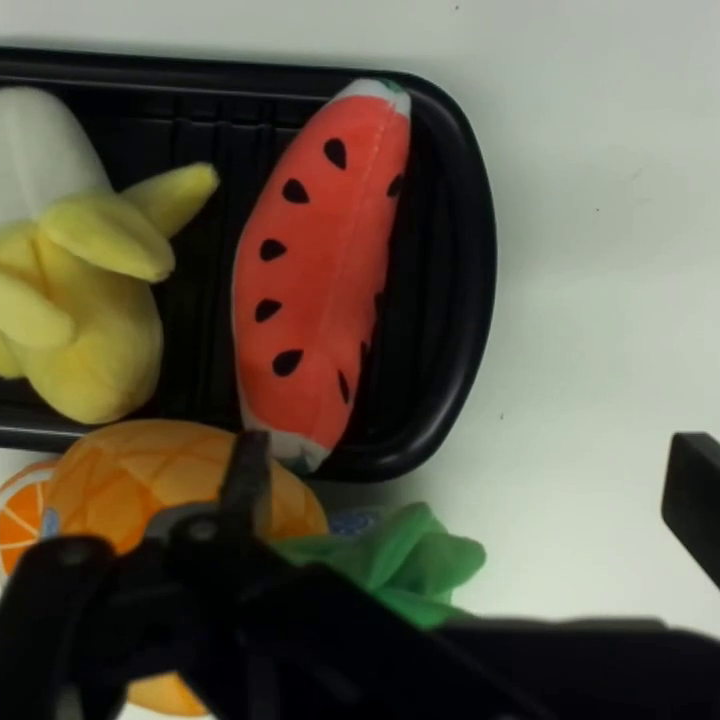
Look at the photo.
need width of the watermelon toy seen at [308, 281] 5.3cm
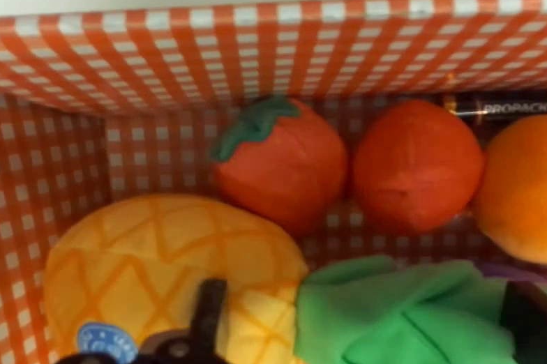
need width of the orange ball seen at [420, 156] 4.5cm
